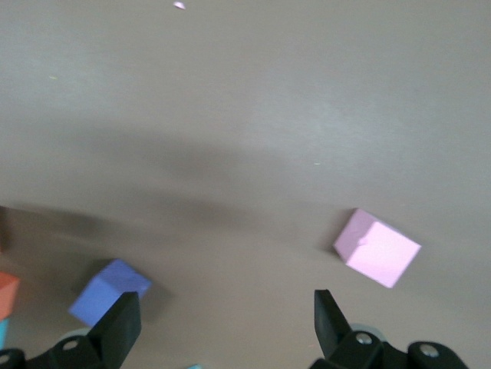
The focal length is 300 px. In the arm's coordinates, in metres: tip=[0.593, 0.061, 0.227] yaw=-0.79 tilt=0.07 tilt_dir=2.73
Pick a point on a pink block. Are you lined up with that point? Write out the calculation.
Pink block: at (369, 245)
Spot straight below the gripper: (248, 206)
Offset right in the image ≈ 0.139 m
Offset up in the image ≈ -0.033 m
Image right, in the arm's axes = (cos(yaw), sin(yaw)) = (cos(-0.79), sin(-0.79)) = (0.704, -0.710)
Image up, in the arm's axes = (-sin(yaw), cos(yaw)) = (0.710, 0.704)
Move = offset right × image right + offset up × image up = 0.139 × (0.704, -0.710) + (-0.033) × (0.710, 0.704) = (0.074, -0.122) m
Target = tip + move = (0.593, 0.061) + (0.074, -0.122) = (0.667, -0.061) m
Length of the move = √(0.074² + (-0.122)²) = 0.143 m
Lined up (within 0.02 m)? 0.143 ≥ 0.02, so no
